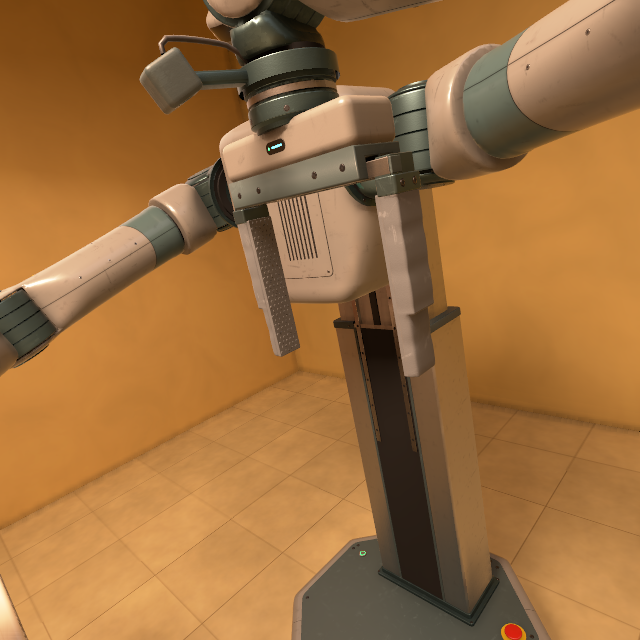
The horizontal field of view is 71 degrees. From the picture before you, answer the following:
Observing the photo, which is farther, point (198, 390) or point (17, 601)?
point (198, 390)

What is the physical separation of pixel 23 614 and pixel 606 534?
2.01m

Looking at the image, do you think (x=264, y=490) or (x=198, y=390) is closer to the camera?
(x=264, y=490)

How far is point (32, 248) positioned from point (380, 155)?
7.878 feet

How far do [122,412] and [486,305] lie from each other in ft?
6.74

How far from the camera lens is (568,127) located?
0.35m

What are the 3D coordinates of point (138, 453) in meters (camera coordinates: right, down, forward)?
(-1.056, 0.777, 2.579)

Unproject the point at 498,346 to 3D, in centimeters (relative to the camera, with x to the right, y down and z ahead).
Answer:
(89.2, 13.2, 221.6)

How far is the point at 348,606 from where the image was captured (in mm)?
1051

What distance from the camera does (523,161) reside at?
187.4cm

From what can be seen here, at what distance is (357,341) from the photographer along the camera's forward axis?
925 millimetres

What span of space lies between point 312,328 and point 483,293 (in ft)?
4.33

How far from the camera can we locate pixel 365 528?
1656 mm

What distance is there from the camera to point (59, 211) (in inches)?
88.49

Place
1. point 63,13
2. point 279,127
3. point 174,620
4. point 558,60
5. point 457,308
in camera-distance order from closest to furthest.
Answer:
point 279,127
point 558,60
point 457,308
point 174,620
point 63,13

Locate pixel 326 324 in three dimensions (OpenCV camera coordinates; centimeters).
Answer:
(4.5, 3.1, 305.1)

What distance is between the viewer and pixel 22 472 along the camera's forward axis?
217.8 cm

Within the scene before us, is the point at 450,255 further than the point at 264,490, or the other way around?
the point at 450,255

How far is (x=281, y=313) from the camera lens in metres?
0.39

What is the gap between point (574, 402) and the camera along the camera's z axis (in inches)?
80.34

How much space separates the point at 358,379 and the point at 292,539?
3.339ft

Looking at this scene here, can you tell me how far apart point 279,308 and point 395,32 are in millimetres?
2197

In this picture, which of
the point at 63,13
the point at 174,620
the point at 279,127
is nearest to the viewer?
the point at 279,127
